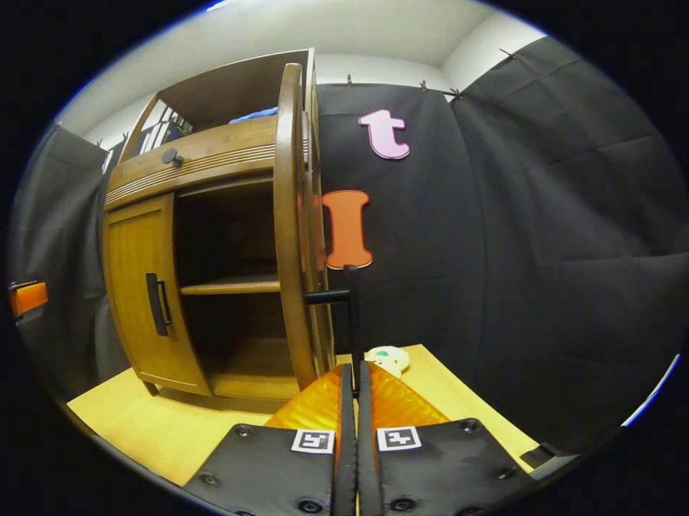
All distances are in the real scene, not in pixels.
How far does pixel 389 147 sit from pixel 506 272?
2.543 feet

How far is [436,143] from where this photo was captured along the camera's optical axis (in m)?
0.930

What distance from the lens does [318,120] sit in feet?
2.823

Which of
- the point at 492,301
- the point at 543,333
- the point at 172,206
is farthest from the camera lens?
the point at 492,301

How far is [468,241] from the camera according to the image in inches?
35.52

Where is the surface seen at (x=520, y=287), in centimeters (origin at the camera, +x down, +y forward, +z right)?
(12.2, 68.9, 65.8)

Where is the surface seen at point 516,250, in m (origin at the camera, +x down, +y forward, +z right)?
(-0.037, 0.721, 0.655)

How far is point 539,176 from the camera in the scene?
0.583 metres

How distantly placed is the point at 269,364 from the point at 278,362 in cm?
3.1

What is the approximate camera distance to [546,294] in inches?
22.37

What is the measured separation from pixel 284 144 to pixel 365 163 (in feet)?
2.736

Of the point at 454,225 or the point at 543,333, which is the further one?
the point at 454,225

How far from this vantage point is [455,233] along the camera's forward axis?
0.908 metres

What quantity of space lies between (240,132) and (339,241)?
1.965 ft

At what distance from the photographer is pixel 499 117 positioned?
0.702m

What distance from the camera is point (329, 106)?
90.8cm

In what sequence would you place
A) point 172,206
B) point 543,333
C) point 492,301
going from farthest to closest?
point 492,301 → point 543,333 → point 172,206

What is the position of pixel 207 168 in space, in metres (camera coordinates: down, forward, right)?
(-0.211, 0.393, -0.285)

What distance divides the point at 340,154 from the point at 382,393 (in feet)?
3.264

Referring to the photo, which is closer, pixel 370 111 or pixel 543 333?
pixel 543 333

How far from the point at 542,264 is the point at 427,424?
33.25 inches

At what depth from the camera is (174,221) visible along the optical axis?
415mm
